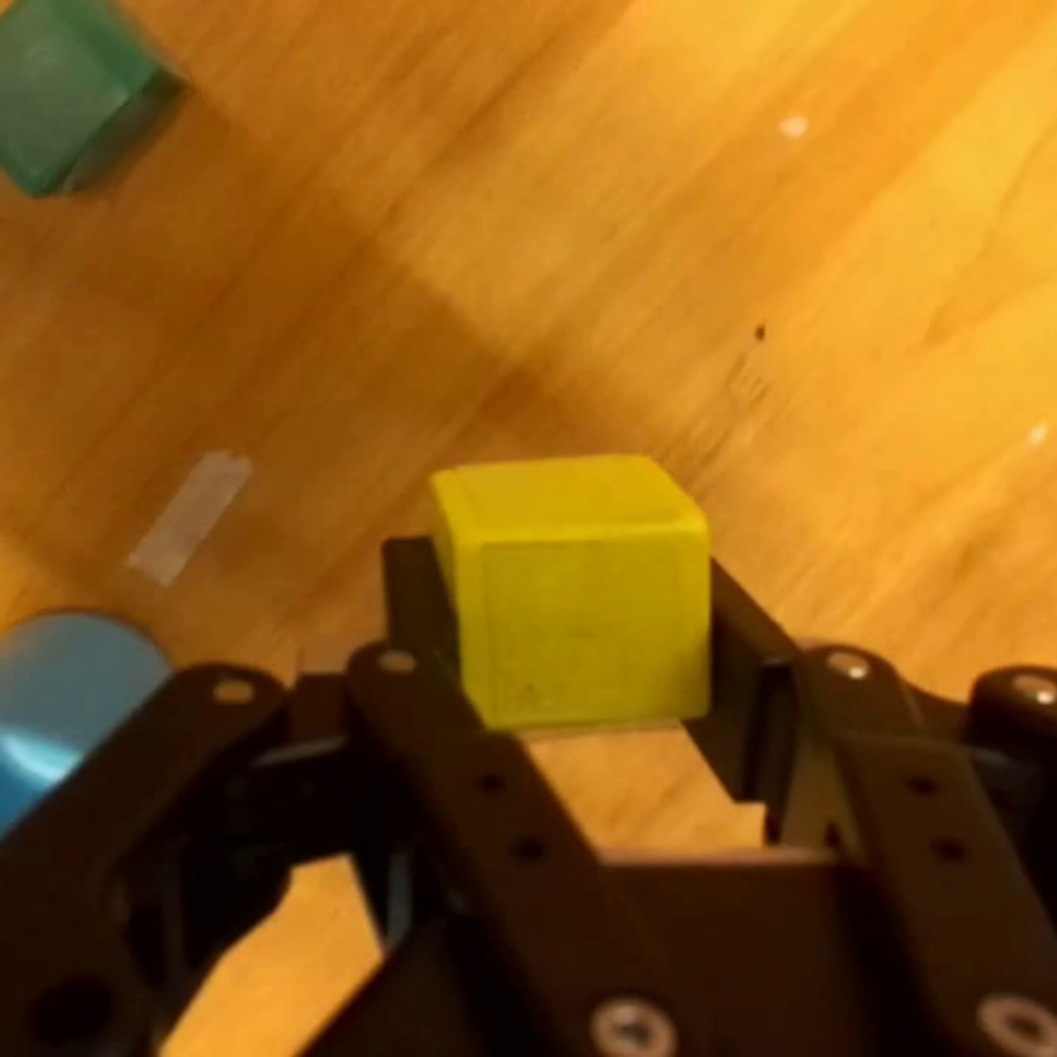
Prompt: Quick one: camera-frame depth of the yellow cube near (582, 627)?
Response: 14.6 centimetres.

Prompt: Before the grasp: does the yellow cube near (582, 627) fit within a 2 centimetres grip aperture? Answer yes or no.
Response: No.

